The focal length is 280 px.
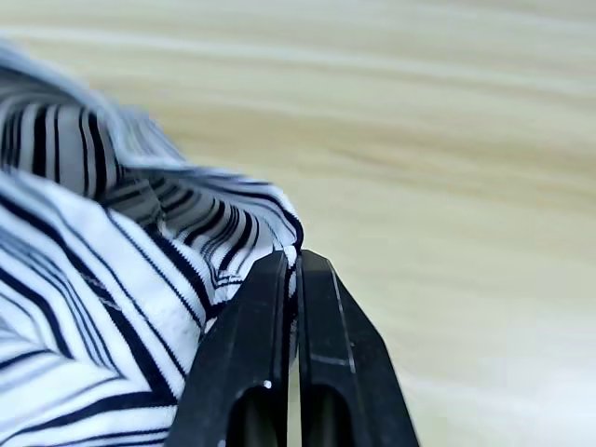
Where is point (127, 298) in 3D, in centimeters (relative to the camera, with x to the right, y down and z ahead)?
(-5.4, 1.9, 9.0)

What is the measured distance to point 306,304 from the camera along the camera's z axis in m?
0.065

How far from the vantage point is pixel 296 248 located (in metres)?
0.103

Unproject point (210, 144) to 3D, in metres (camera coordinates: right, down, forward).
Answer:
(-0.049, -0.054, 0.161)

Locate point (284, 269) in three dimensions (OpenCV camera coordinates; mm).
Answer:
(-4, 8, 79)

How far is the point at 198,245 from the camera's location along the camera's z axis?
10.8cm

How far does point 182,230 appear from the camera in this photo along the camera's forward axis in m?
0.112

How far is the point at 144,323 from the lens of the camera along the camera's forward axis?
0.281ft

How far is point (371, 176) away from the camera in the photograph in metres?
0.153

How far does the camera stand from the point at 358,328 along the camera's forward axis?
62 millimetres

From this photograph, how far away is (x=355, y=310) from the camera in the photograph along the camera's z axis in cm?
6.5

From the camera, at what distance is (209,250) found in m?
0.108
